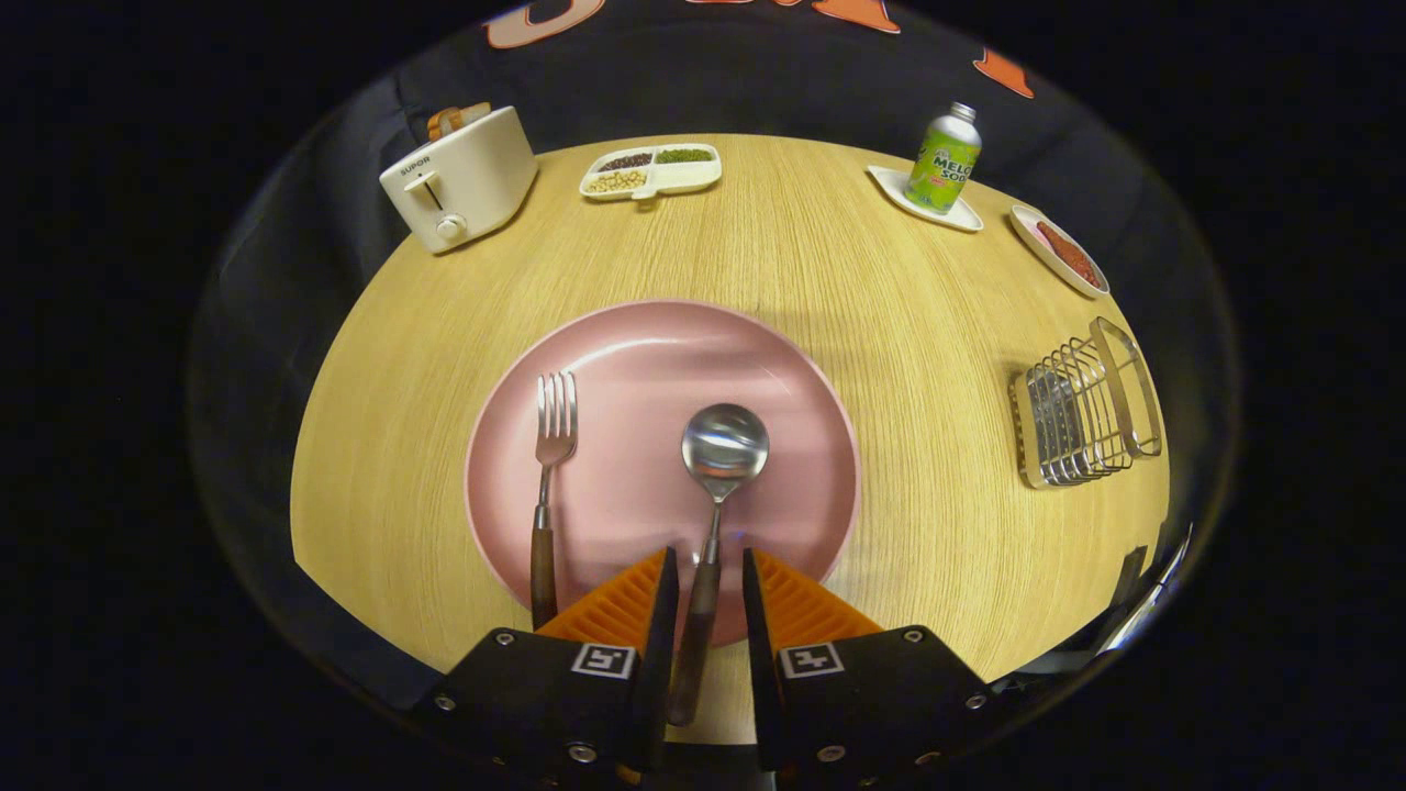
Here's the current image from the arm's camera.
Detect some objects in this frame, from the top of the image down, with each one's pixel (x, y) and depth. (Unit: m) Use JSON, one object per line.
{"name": "white divided tray", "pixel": [672, 178], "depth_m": 0.301}
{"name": "white dish", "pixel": [893, 182], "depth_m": 0.318}
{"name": "pink plate", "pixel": [642, 370], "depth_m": 0.206}
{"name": "metal fork", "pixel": [557, 432], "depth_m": 0.188}
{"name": "metal spoon", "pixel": [725, 446], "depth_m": 0.167}

